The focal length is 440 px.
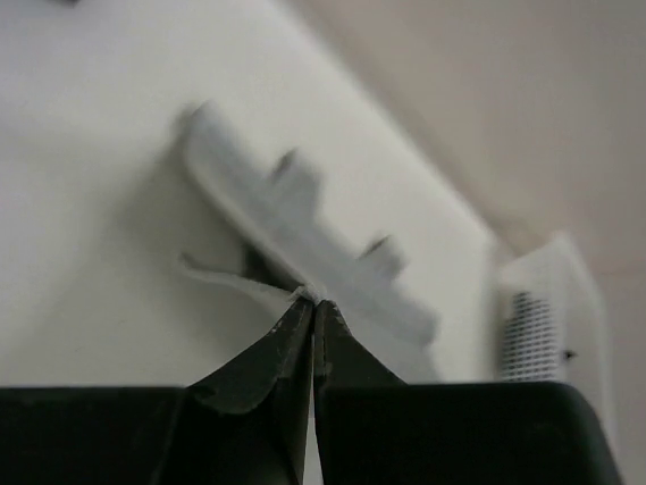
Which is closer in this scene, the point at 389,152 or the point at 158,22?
the point at 158,22

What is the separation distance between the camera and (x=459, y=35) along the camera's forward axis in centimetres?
50.3

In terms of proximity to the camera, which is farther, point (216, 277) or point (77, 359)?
point (216, 277)

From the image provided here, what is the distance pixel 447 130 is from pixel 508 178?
0.455 ft

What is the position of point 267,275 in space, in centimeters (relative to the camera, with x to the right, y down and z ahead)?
(-4.6, 2.8, 37.1)

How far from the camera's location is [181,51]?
369 mm

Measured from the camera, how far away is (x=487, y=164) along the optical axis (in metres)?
0.668

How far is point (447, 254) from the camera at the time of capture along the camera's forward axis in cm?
63.9

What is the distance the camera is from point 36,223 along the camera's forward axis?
26.1 cm

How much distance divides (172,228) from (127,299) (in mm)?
62

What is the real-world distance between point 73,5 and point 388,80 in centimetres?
37.2

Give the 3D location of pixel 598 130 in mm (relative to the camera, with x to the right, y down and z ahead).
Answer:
(358, -146, 571)

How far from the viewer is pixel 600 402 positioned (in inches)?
29.32

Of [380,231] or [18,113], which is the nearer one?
[18,113]

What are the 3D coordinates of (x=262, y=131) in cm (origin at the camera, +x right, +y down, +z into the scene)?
(-5.6, -10.3, 41.8)

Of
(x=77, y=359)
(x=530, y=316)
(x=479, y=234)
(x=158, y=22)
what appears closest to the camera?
(x=77, y=359)

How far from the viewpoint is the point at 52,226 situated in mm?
267

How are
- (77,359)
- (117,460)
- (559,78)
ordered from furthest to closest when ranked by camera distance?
(559,78) > (77,359) > (117,460)

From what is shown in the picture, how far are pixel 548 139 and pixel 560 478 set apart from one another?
0.661 metres

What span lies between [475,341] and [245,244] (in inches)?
16.64

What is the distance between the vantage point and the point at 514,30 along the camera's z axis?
484mm

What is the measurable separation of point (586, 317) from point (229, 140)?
78.0 centimetres

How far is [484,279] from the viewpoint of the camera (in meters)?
0.716
